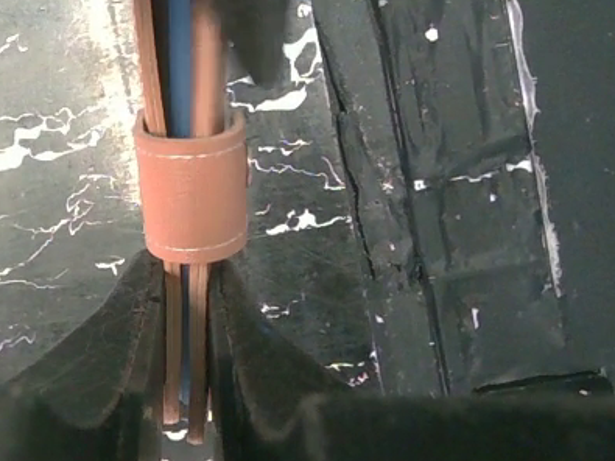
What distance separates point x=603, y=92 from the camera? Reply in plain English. Depth: 0.36m.
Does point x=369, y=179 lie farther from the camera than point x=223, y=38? yes
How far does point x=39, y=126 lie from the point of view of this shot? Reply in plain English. It's about 0.35m away.
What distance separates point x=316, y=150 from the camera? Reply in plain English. Close to 0.36m.
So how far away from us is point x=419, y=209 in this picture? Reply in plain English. Approximately 0.37m.
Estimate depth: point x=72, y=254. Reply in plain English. The camera is 0.36m from point x=72, y=254.
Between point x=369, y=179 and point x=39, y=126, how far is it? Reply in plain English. Somewhere around 0.18m.
